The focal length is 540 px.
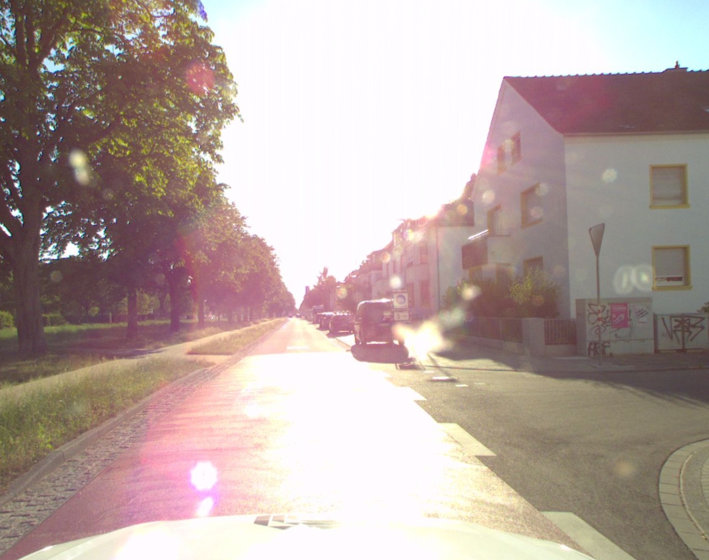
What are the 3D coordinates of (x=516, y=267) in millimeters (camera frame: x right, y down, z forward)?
(7041, -508, 25220)

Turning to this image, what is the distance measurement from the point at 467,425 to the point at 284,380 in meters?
4.96

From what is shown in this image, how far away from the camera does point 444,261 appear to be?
3949cm

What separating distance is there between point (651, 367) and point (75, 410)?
42.2ft

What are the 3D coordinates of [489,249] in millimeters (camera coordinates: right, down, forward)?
(5981, -1298, 25575)

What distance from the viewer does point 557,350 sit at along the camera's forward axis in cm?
1660

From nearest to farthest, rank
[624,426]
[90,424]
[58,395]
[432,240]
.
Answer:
[90,424] < [624,426] < [58,395] < [432,240]

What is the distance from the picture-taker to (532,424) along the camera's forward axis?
7.45 meters

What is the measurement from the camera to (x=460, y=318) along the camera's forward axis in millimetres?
23640

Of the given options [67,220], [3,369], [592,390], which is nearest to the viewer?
[592,390]

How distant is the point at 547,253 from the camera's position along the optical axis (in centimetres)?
2215

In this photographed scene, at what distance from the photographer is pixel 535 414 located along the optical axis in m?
8.06

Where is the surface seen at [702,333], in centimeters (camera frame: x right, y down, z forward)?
(983, 157, 1669)

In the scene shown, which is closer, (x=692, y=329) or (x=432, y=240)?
(x=692, y=329)

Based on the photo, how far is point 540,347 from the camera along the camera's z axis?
1652 centimetres

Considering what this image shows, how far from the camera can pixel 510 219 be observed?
25713mm

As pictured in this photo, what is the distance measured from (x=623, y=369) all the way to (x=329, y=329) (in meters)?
29.6

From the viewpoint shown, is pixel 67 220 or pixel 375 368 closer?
pixel 375 368

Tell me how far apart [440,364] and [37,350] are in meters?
12.2

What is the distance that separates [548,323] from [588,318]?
2.78 metres

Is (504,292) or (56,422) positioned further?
(504,292)

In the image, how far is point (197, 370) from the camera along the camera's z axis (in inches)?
515

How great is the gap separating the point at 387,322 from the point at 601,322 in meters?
8.34
